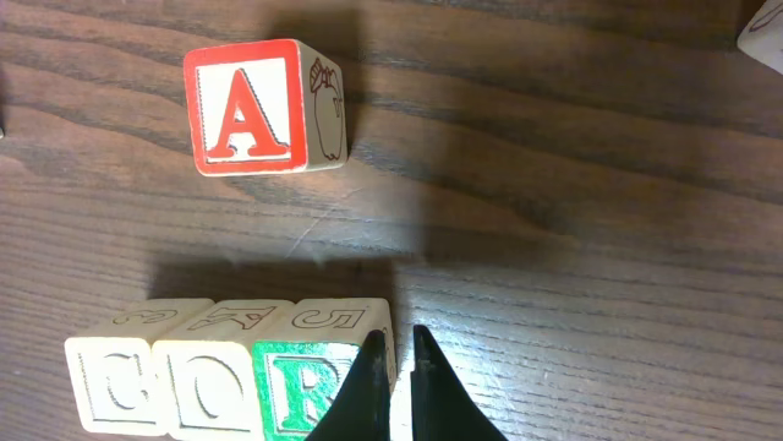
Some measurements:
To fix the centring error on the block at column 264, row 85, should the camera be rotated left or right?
left

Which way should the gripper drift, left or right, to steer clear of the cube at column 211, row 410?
right

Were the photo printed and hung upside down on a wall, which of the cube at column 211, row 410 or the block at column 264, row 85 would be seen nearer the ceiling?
the cube

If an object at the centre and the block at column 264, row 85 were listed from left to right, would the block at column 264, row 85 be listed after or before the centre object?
before

